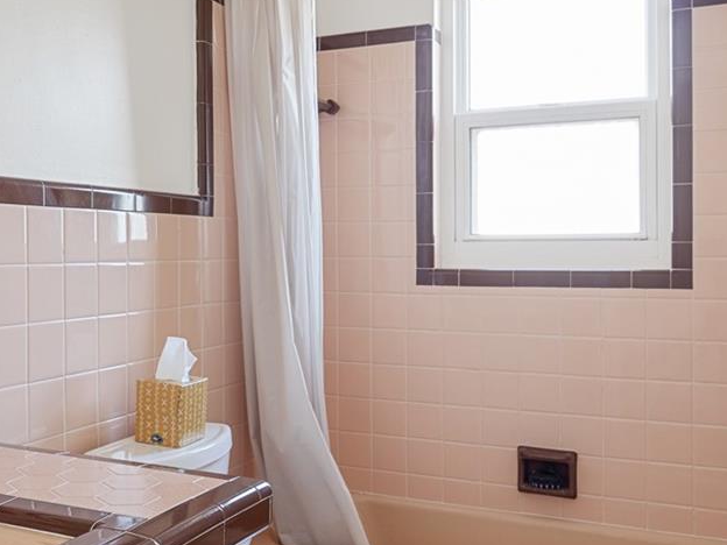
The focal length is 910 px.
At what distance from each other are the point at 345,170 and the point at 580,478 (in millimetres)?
1173

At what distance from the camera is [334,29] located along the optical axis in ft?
10.0

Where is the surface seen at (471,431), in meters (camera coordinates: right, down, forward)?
(0.31, 0.49, 2.93)

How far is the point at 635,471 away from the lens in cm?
280

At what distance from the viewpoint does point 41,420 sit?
1753 millimetres

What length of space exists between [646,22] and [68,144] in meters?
1.81

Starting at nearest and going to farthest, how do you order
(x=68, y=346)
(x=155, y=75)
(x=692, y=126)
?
(x=68, y=346), (x=155, y=75), (x=692, y=126)

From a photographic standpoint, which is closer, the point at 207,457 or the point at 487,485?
the point at 207,457

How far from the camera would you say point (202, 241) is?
2403 millimetres

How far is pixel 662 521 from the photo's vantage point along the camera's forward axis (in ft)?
9.14

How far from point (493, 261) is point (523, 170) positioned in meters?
0.30

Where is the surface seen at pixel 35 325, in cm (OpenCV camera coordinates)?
(-65, 11, 173)

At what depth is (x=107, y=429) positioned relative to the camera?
6.48ft

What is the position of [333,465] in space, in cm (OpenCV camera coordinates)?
(-9, 51, 244)

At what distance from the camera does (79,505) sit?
120 centimetres

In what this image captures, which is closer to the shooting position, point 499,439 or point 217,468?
point 217,468

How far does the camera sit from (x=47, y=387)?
1.77 m

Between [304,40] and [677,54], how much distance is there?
1.06 m

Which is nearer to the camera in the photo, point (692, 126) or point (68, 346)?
point (68, 346)

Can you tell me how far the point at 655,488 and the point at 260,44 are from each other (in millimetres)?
1670

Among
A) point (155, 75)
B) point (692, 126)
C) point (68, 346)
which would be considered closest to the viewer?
point (68, 346)

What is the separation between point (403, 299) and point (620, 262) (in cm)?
64

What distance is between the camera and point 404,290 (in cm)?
298
